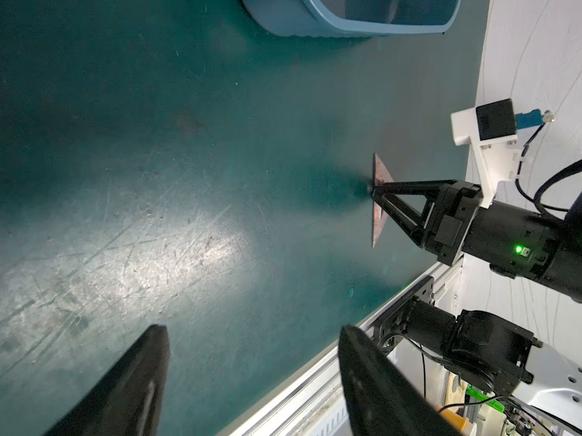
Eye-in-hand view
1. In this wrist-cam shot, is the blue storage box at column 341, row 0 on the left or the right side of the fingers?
right
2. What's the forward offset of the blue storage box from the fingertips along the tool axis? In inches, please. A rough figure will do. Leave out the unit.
9
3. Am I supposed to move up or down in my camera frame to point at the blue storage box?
up
